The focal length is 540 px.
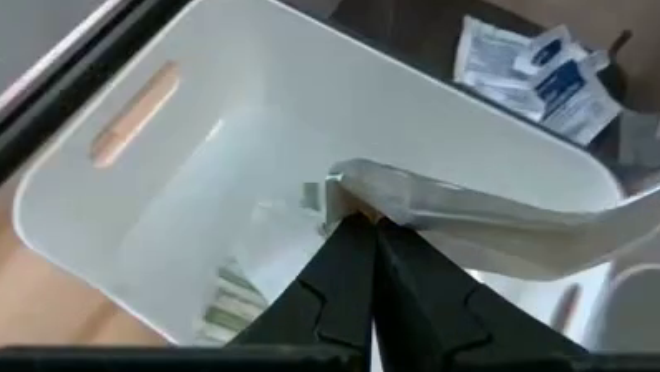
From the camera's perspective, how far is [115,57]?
0.304 metres

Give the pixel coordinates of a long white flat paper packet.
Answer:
(549, 218)

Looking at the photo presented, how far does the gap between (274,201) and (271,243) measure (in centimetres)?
2.3

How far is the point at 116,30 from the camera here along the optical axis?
0.999 feet

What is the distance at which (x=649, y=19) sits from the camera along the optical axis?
283 millimetres

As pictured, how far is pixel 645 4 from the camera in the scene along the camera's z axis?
0.919 ft

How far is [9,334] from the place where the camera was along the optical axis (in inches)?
9.94

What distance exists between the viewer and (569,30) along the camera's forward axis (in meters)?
0.318

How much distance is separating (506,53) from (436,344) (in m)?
0.271

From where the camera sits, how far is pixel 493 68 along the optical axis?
0.297m

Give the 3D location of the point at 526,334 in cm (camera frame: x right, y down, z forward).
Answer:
(2.3, 1.7, 6.3)

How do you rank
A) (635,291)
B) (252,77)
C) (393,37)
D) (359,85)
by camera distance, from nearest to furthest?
(635,291), (359,85), (252,77), (393,37)

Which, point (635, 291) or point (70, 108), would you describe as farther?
point (70, 108)

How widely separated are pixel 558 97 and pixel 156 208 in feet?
0.726

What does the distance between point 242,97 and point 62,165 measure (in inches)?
4.25

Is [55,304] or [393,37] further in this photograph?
[393,37]

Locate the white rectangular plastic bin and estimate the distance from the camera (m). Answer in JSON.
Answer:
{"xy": [110, 210], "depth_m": 0.238}

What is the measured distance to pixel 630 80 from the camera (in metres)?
0.302

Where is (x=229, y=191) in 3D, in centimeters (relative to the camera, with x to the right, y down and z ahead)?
(-5.1, 0.3, 27.6)
